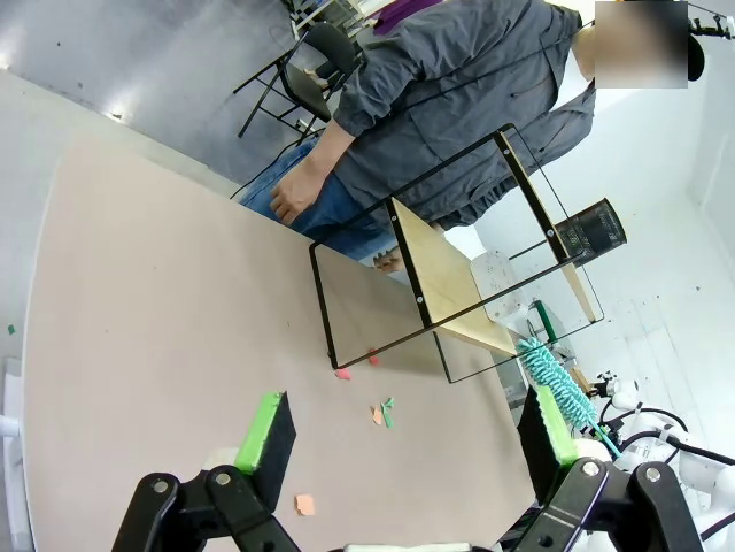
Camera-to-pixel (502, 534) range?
29.8 inches
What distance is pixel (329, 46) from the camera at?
71.0 inches
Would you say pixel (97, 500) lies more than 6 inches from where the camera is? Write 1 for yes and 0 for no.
1
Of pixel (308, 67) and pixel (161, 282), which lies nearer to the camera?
Pixel (161, 282)
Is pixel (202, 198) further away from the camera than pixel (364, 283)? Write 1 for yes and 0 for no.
0
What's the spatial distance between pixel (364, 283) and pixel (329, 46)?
61.5 inches
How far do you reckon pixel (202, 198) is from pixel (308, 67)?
83.1 inches
